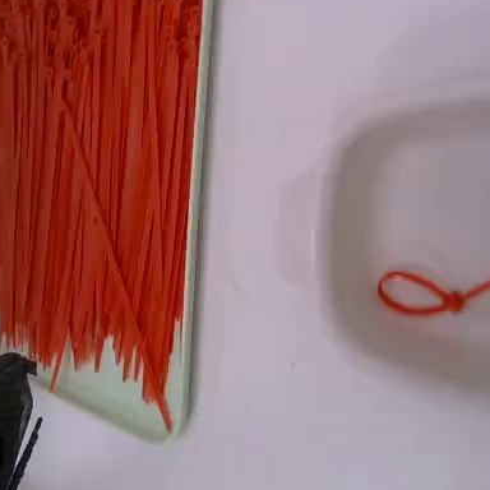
Q1. The gripper needs to line up with the pale green tray at pixel (x=102, y=393); what side-to-side move does that take (centimeters)?
A1. Roughly 13.7 cm to the left.

Q2. Estimate how much forward motion is left before the fingertips come level with the pale green tray at pixel (x=102, y=393). Answer in centimeters.
A2. Something like 22.6 cm.

Q3. Point the gripper at the pale green tray at pixel (x=102, y=393): going by the camera picture, up or down?
A3. Direction: down.

